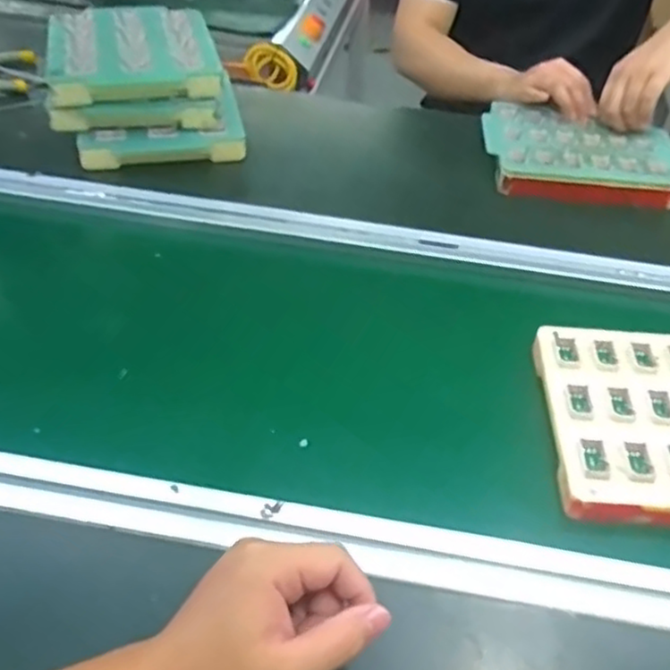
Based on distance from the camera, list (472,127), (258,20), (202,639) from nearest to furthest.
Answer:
(202,639) < (472,127) < (258,20)

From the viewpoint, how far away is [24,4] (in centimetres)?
116.0

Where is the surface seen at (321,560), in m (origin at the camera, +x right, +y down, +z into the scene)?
(-0.007, 0.117, 0.374)

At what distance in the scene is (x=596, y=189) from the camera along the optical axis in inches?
30.99

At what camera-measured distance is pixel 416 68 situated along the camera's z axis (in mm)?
1035

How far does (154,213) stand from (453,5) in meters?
0.631

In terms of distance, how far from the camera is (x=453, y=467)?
0.916 m

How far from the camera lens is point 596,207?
790 millimetres

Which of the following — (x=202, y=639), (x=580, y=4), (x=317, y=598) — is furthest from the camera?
(x=580, y=4)

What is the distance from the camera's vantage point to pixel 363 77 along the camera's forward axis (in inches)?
74.79

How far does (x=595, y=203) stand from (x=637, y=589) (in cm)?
46.5

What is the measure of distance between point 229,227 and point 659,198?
476 millimetres

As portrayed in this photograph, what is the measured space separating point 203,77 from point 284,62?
372 millimetres

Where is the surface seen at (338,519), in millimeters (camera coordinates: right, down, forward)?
(3, 124, 482)

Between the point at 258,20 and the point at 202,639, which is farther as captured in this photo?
the point at 258,20

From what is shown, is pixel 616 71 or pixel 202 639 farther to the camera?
pixel 616 71

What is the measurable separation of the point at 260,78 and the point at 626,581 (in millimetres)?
896

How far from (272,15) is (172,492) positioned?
3.352ft

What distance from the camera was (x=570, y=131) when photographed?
84.4 centimetres

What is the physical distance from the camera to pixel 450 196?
0.796 m

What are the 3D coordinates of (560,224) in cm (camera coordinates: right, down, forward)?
(25.7, -12.5, 79.6)

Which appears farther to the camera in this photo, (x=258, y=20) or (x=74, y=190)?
(x=258, y=20)

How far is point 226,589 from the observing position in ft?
1.172
